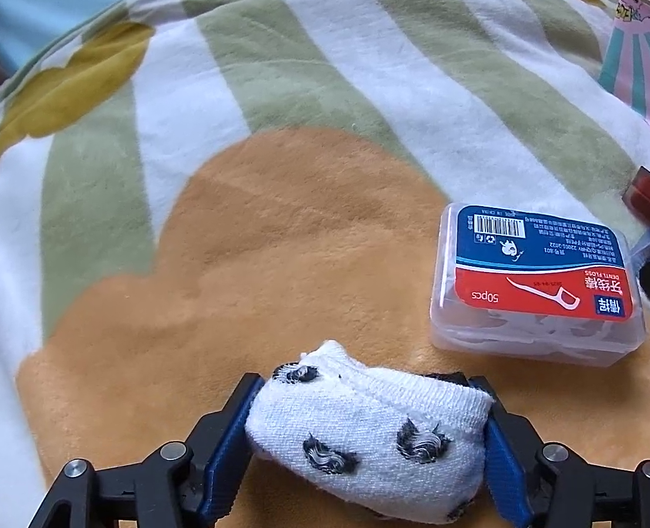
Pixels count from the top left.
The spot at (151, 273) — depth? Measure in meters.
approximately 0.142 m
Is the spot at (506, 450) or is the spot at (395, 164) the farther one from the camera?
the spot at (395, 164)
Give an estimate of the distance between the spot at (80, 368) and the spot at (506, 450). Measure in meters.
approximately 0.156 m
